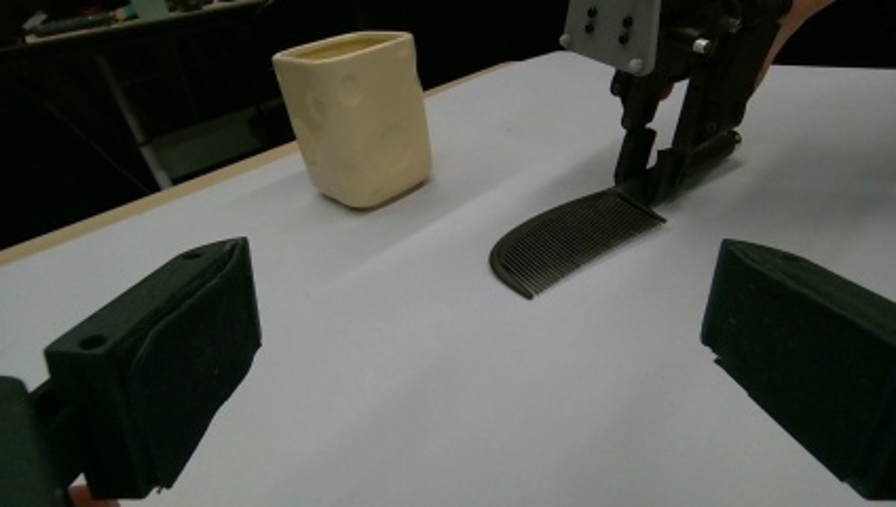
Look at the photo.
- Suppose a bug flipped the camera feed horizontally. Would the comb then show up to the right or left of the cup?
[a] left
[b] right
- a
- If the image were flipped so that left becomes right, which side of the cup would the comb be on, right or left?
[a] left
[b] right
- a
